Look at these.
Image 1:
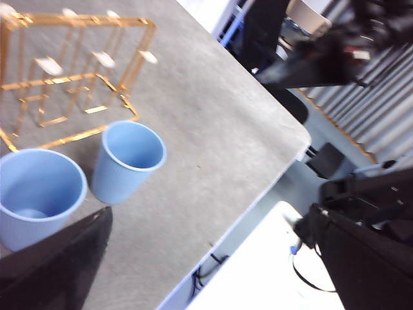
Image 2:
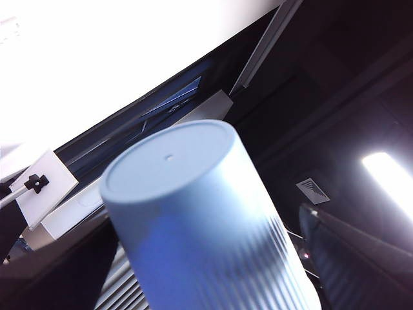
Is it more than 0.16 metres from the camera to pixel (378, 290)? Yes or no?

no

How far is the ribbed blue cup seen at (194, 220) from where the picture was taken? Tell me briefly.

0.093 metres.

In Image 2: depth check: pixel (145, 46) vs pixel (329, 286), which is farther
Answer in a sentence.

Pixel (145, 46) lies farther out.

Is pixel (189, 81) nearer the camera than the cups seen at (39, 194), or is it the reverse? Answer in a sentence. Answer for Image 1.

The cups seen at (39, 194) are in front.

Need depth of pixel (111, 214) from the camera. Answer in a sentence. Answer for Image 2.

It's 0.100 metres away.

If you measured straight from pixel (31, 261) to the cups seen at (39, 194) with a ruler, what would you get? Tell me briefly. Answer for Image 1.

Just about 0.307 metres.

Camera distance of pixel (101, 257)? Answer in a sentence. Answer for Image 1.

Pixel (101, 257) sits about 0.120 metres away.

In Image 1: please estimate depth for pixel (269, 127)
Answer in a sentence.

I'd say 0.831 metres.

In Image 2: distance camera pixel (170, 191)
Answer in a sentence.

Pixel (170, 191) sits about 0.090 metres away.

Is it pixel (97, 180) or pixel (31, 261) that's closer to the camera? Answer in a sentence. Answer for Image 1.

Pixel (31, 261) is nearer.

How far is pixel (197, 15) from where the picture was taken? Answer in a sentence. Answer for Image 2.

The camera is 1.183 metres from pixel (197, 15).

